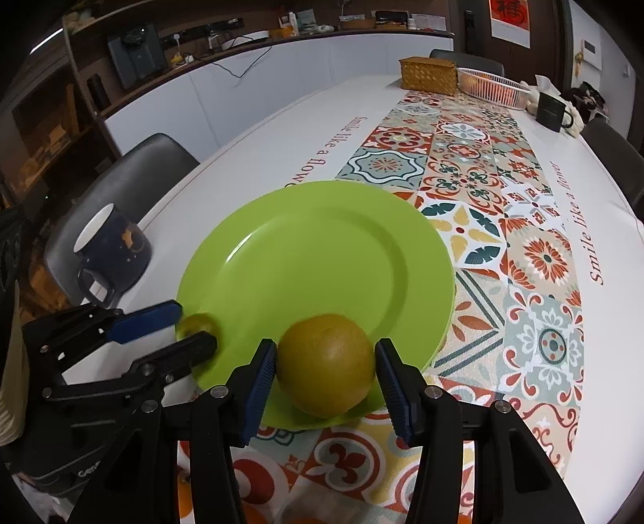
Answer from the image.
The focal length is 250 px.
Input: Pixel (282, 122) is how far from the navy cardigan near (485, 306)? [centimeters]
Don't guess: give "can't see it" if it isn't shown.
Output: can't see it
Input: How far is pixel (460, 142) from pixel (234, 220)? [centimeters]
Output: 34.6 cm
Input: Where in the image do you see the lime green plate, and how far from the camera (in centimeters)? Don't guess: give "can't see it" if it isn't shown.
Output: (314, 250), 20.8 cm
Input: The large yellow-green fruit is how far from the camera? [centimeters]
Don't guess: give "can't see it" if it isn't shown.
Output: 10.1 cm
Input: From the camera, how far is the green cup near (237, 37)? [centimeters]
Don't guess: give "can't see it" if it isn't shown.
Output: can't see it
